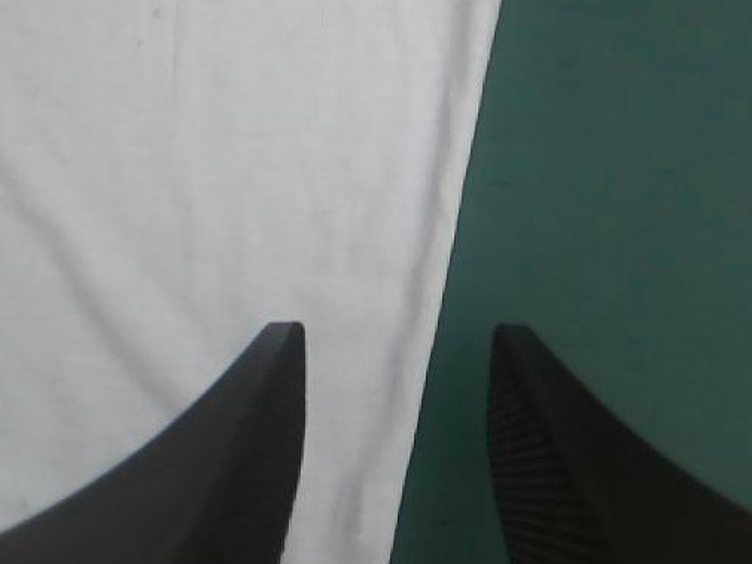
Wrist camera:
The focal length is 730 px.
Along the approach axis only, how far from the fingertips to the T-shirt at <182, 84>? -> 20.3 centimeters
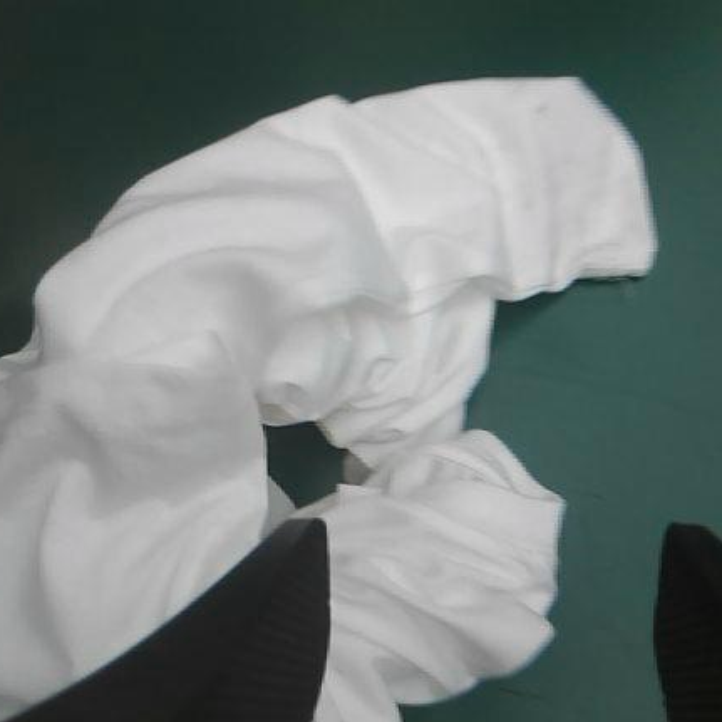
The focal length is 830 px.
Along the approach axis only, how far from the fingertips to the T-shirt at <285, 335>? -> 12.1 centimeters
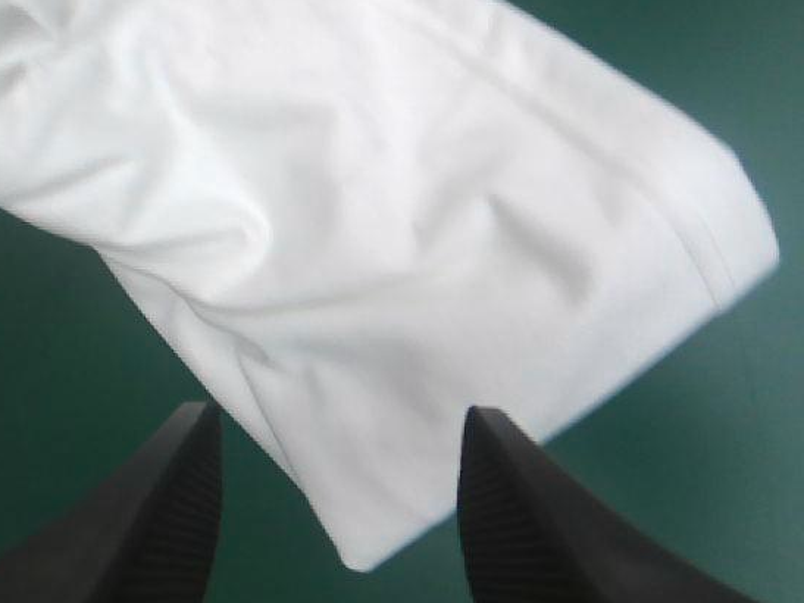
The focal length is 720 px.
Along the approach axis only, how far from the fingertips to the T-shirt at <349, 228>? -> 14.1 centimeters
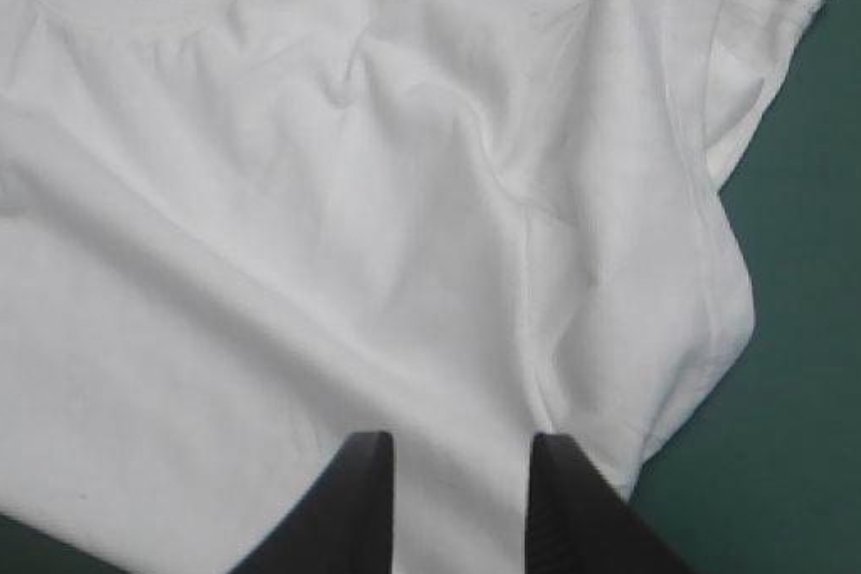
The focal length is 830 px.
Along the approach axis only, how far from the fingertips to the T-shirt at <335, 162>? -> 22.4 centimeters
